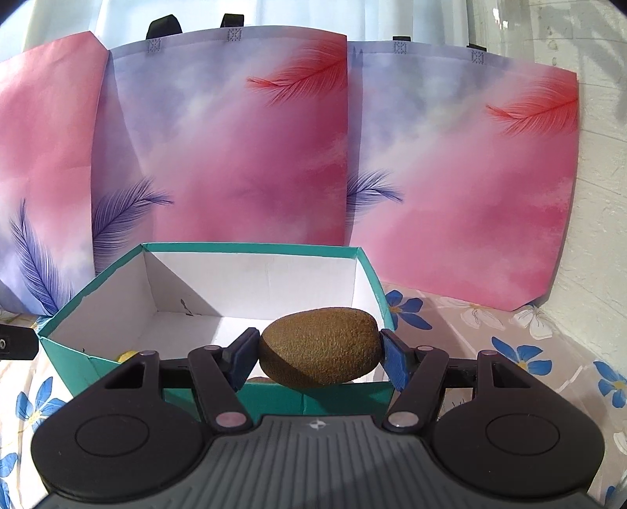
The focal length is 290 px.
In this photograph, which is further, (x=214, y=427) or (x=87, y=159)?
(x=87, y=159)

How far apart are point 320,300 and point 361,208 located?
18.2 cm

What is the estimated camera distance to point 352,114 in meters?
0.406

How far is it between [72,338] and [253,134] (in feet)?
1.109

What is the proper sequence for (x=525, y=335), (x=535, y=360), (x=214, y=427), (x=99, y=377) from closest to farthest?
(x=214, y=427) < (x=99, y=377) < (x=535, y=360) < (x=525, y=335)

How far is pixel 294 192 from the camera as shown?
1.385 ft

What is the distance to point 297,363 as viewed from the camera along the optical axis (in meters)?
0.120

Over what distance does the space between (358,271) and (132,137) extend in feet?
1.183

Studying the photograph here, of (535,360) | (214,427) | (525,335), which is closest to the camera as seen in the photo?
(214,427)

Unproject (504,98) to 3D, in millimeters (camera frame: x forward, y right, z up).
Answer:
(308, 273, 241)

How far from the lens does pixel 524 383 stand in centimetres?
6.4

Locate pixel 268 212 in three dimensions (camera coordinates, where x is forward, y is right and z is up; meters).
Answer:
(0.425, -0.072, 0.078)

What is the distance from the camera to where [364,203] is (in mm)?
457

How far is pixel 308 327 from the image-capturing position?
128 millimetres

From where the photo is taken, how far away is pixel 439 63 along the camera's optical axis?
0.328 m

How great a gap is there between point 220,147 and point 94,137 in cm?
19.7

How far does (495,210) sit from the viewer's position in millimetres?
367

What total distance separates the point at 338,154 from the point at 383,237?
0.150m

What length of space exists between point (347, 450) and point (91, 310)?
0.984 feet

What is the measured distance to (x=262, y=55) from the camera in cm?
32.3

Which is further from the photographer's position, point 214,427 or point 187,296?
point 187,296

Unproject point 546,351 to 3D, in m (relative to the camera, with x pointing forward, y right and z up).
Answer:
(0.300, 0.320, -0.120)

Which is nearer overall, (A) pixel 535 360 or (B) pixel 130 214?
(A) pixel 535 360
